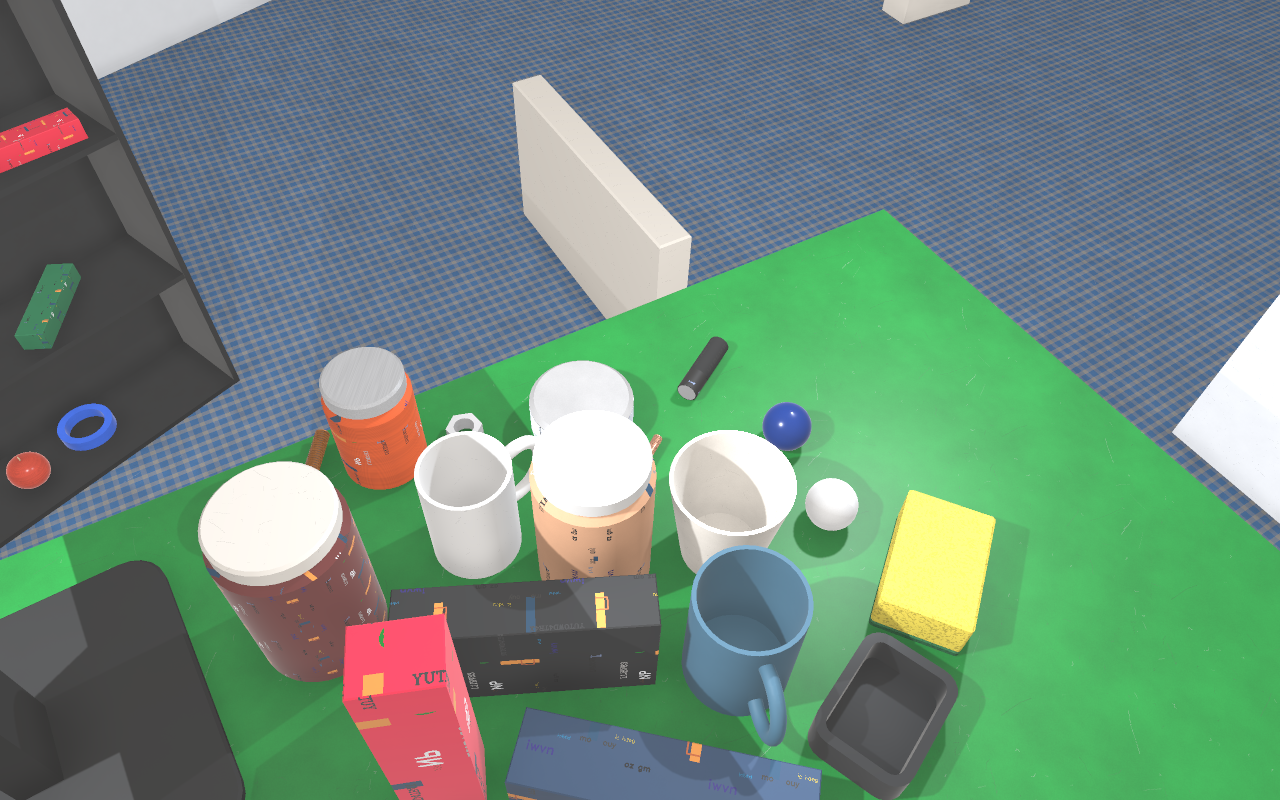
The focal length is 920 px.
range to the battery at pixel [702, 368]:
31.0 inches
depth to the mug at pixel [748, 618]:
25.8 inches
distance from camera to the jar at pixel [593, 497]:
21.8 inches
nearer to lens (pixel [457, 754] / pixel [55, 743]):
Pixel [457, 754]
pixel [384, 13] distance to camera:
119.5 inches
